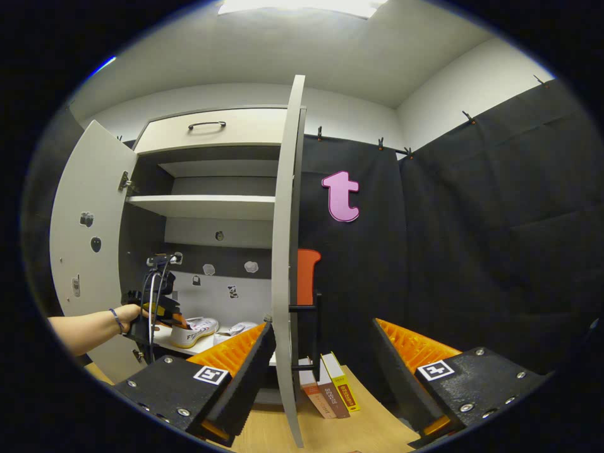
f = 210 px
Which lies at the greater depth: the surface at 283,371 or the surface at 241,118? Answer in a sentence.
The surface at 241,118 is the more distant one.
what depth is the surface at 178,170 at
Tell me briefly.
0.621 m, roughly.
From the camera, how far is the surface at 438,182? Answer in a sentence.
It's about 0.757 m away.
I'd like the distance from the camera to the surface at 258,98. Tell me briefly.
Roughly 1.689 m from the viewpoint.
